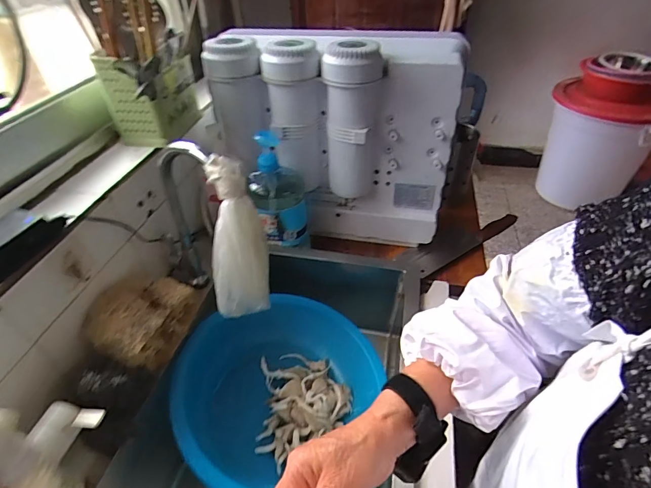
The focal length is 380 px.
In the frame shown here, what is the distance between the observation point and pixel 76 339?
20.30 inches

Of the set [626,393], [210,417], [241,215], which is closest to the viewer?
[626,393]

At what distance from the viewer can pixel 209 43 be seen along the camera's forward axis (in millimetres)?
651

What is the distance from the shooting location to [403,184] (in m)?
0.748

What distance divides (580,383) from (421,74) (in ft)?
1.753

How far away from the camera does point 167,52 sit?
2.029ft

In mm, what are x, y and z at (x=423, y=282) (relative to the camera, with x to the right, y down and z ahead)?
(183, 71, 709)

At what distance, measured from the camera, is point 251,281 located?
553 millimetres

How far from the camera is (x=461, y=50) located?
634mm

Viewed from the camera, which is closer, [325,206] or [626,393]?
[626,393]

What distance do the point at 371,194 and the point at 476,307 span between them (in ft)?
1.427

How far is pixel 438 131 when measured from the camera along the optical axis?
2.192 feet

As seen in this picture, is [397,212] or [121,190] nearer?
[121,190]

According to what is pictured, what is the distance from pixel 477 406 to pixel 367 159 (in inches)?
19.04

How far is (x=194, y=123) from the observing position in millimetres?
713

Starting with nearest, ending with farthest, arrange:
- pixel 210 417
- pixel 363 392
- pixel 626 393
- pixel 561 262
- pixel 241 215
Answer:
pixel 626 393, pixel 561 262, pixel 241 215, pixel 210 417, pixel 363 392

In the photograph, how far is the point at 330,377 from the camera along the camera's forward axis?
0.720 m

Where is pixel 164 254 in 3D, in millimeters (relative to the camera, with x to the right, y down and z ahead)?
(-281, 18, 665)

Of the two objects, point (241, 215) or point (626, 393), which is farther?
point (241, 215)

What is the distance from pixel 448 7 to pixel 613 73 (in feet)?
2.620

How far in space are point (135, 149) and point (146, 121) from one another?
5.3 cm

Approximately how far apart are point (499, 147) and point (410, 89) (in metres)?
2.013

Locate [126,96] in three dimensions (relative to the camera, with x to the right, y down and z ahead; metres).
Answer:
(-0.314, -0.232, 0.600)
